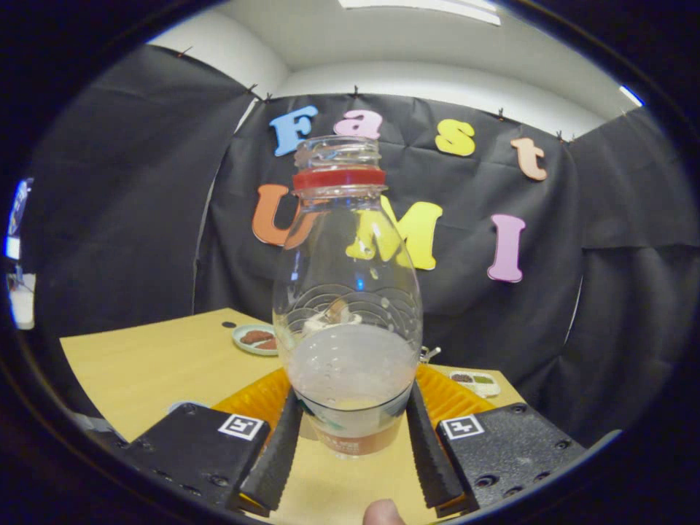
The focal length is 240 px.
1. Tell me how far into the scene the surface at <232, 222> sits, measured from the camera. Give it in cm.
105.3 cm.
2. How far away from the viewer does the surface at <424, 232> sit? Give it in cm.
85.3 cm.
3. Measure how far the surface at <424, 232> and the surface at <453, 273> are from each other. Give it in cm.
20.3 cm.
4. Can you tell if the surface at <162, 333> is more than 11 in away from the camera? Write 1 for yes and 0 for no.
1
